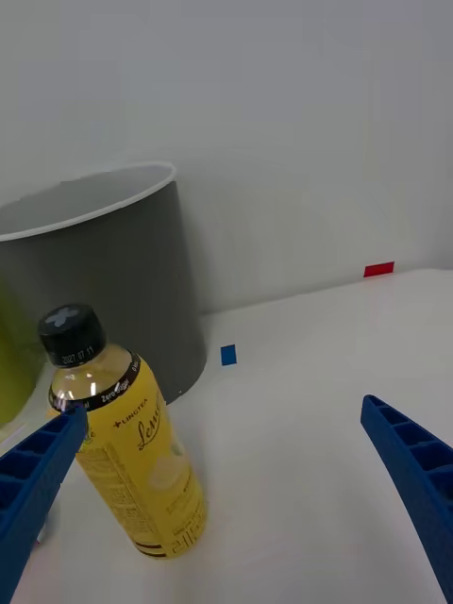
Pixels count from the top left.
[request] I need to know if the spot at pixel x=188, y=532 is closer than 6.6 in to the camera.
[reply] Nope
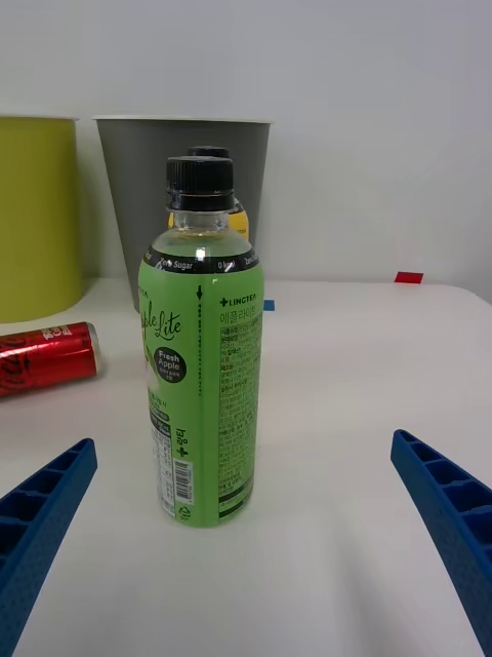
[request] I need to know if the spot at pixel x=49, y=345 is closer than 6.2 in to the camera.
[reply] Nope
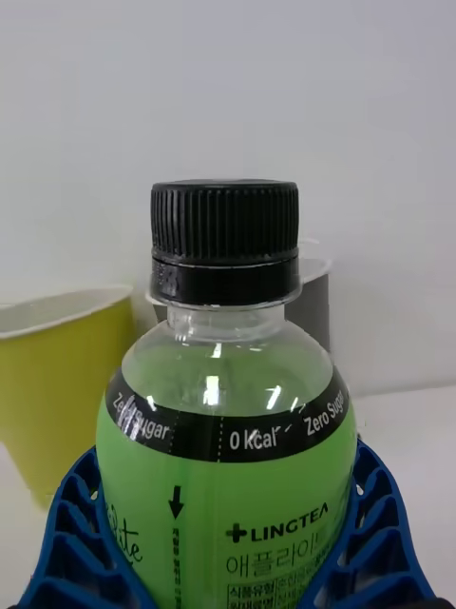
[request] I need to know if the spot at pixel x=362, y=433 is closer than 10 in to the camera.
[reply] Nope
